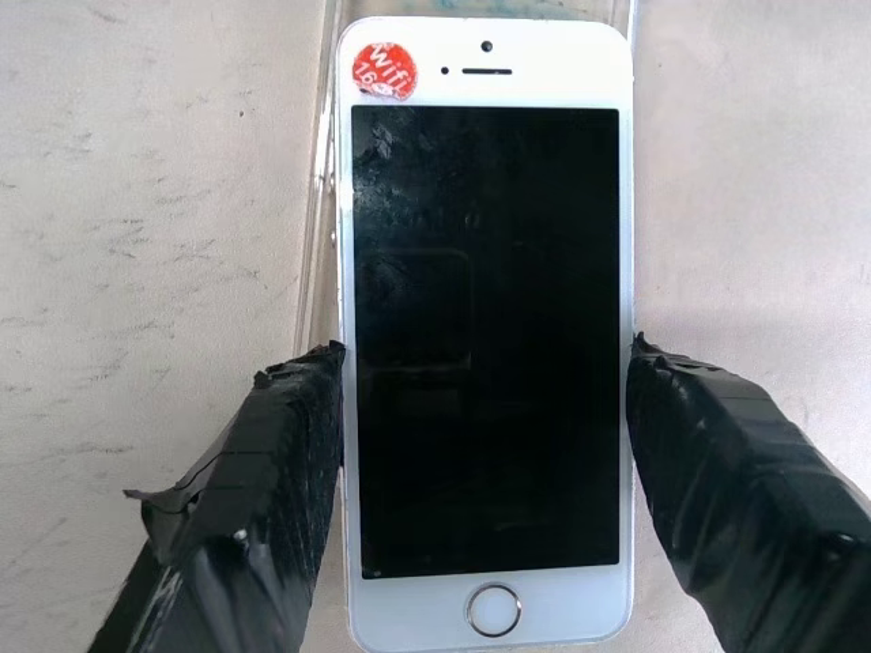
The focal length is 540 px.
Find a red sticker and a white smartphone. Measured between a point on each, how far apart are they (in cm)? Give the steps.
Red sticker: at (383, 70), depth ≈ 9.4 cm
White smartphone: at (486, 333), depth ≈ 9.6 cm
Gap across the image ≈ 5.0 cm
Depth gap = 9.6 − 9.4 = 0.2 cm
Distance = √(gap across the image² + depth gap²) = √(5.0² + 0.2²) = 5.0 cm
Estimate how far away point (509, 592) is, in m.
0.097
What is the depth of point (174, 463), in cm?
10.6
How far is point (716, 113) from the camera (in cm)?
11.3
